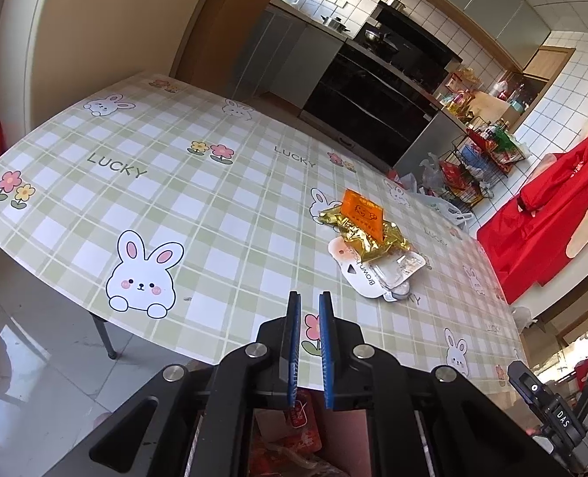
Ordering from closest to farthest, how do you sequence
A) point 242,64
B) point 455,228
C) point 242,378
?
point 242,378 < point 455,228 < point 242,64

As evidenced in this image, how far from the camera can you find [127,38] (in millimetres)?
381

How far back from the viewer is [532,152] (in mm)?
1114

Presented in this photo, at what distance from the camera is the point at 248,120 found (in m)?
0.545

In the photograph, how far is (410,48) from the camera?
1.768 metres

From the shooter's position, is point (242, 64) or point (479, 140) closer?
point (242, 64)

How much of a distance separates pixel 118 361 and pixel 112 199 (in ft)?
1.643

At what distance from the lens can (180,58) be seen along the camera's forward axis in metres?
0.644

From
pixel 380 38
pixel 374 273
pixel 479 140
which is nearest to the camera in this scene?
pixel 374 273

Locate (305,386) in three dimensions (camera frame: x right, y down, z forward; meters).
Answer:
(0.010, 0.147, 0.237)

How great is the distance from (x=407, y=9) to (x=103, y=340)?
2.968 m

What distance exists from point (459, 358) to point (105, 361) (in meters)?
0.782

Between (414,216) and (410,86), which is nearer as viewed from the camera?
(414,216)

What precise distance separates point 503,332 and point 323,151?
2.204ft

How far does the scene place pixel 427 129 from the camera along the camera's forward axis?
180.2 centimetres

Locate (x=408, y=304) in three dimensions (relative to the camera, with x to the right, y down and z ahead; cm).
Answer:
(18.4, 10.8, 39.7)

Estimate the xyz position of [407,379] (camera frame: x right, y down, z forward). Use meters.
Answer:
(0.030, 0.039, 0.061)

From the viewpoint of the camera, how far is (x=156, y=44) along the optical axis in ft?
1.589

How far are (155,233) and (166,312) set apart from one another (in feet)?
0.307

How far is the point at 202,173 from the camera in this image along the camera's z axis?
0.366 metres

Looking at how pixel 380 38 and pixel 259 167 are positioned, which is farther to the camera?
pixel 380 38

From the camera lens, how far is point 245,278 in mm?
291

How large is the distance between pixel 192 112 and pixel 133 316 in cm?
41.5
